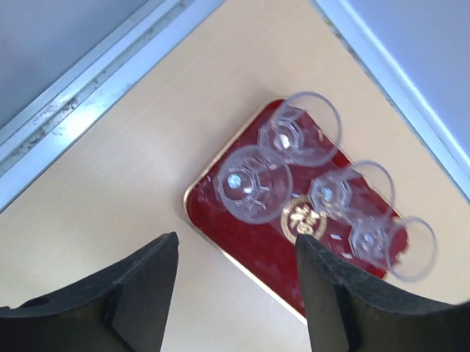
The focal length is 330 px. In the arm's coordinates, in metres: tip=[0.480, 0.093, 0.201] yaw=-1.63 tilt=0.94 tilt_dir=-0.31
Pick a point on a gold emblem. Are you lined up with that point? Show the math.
Gold emblem: at (300, 218)
Where the gripper would land, going straight down: (185, 224)
Error right in the image ≈ 0.126 m
Error up in the image ≈ 0.003 m
Image right, in the arm's axes = (cos(yaw), sin(yaw)) = (cos(-1.63), sin(-1.63)) = (-0.059, -0.998)
Image up, in the arm's axes = (-sin(yaw), cos(yaw)) = (0.998, -0.059)
Move = error right × image right + error up × image up = 0.126 × (-0.059, -0.998) + 0.003 × (0.998, -0.059) = (-0.004, -0.126) m
Target = tip + move = (0.480, 0.093) + (-0.004, -0.126) = (0.476, -0.033) m
Length of the move = √((-0.004)² + (-0.126)²) = 0.126 m
Lined up (within 0.02 m)? 0.126 ≥ 0.02, so no
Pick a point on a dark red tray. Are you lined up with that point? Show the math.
Dark red tray: at (262, 248)
Where the gripper would land, going straight down: (185, 224)
Error right in the image ≈ 0.082 m
Error up in the image ≈ -0.027 m
Image right, in the arm's axes = (cos(yaw), sin(yaw)) = (cos(-1.63), sin(-1.63)) = (-0.059, -0.998)
Image up, in the arm's axes = (-sin(yaw), cos(yaw)) = (0.998, -0.059)
Move = error right × image right + error up × image up = 0.082 × (-0.059, -0.998) + (-0.027) × (0.998, -0.059) = (-0.032, -0.080) m
Target = tip + move = (0.480, 0.093) + (-0.032, -0.080) = (0.448, 0.013) m
Length of the move = √((-0.032)² + (-0.080)²) = 0.086 m
Lined up (within 0.02 m)? 0.086 ≥ 0.02, so no
